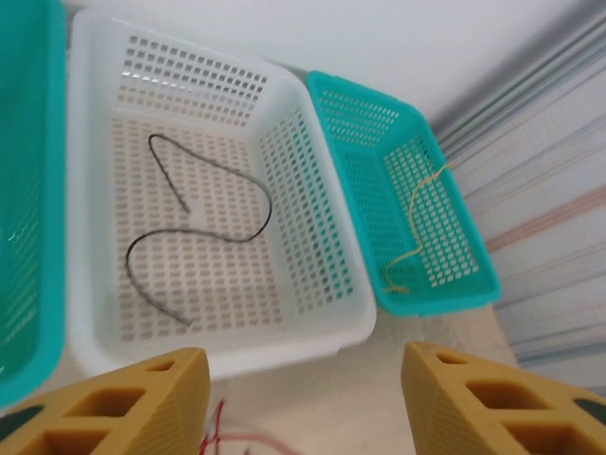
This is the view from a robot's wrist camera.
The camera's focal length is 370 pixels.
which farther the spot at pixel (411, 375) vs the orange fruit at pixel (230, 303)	Not in view.
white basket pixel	(312, 314)
